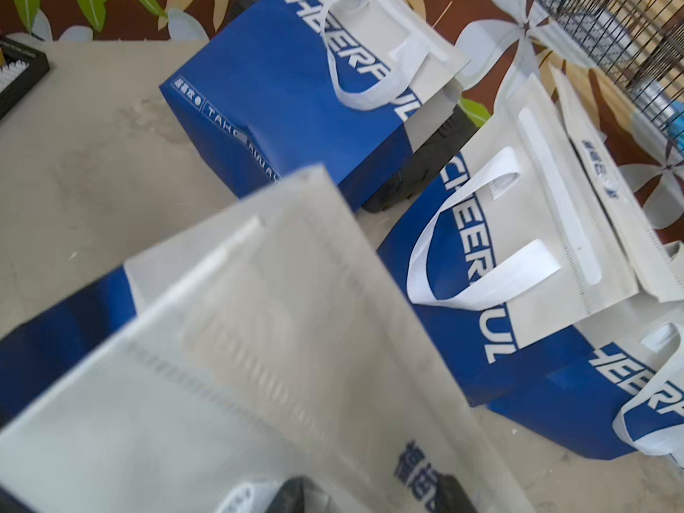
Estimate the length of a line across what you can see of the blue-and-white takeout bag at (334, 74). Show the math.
Physical size ≈ 27.7 cm
Edges: (224, 181), (406, 5)
Apparent size = √((406 − 224)² + (181 − 5)²) = 253 px
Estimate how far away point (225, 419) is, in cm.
7.6
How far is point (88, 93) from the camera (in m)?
0.438
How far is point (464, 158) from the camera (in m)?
0.350
